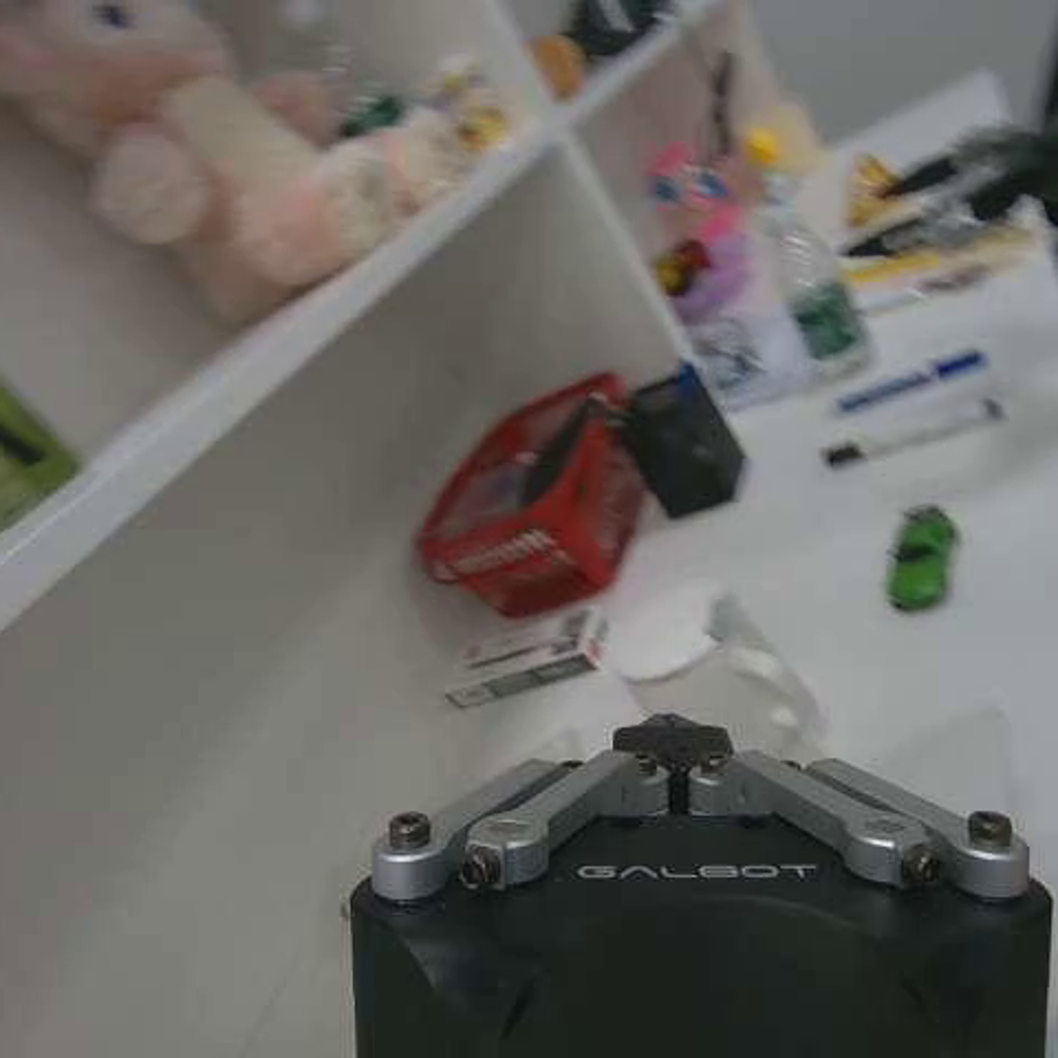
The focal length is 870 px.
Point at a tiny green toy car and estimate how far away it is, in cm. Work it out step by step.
Location: (920, 554)
Edges: (894, 556), (951, 564)
Size in pixels = sqrt((951 - 894)^2 + (564 - 556)^2) = 58 px
Real size: about 3.6 cm
Depth = focal length * real size / size in pixels = 870 * 3.6 / 58 = 54.0 cm
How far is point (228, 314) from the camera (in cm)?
65.9
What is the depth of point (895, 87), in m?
1.81
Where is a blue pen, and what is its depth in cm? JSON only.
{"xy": [915, 380], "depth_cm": 77.6}
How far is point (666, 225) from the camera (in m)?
1.61
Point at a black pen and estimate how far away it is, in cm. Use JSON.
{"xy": [911, 435], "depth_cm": 71.2}
